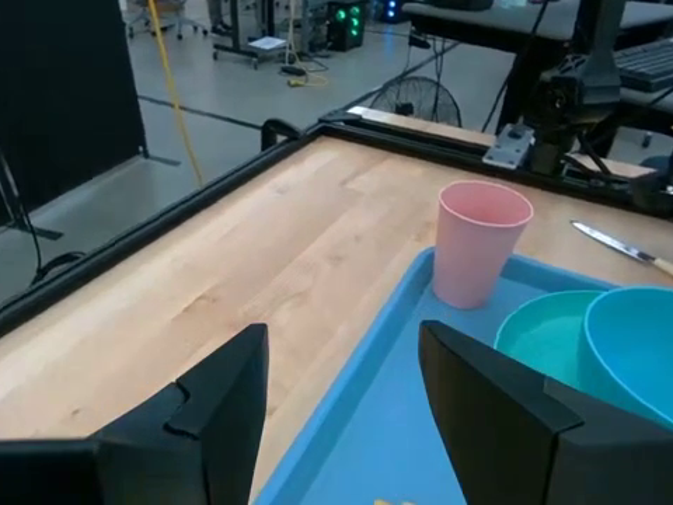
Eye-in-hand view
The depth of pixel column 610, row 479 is 0.052 m.
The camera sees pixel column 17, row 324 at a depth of 0.402 m.
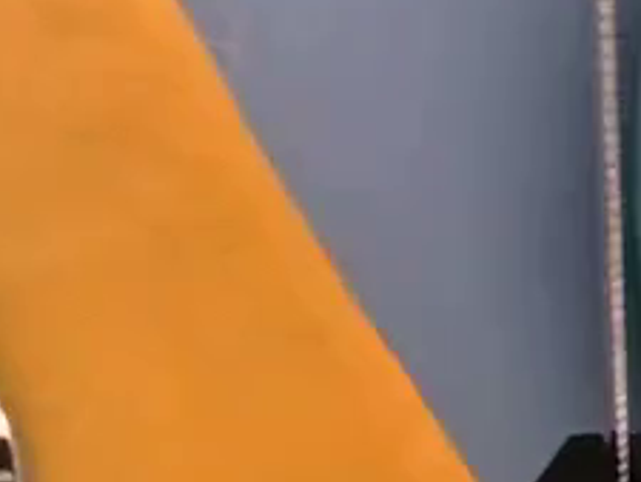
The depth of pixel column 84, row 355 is 0.127 m.
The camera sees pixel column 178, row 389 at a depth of 0.131 m.
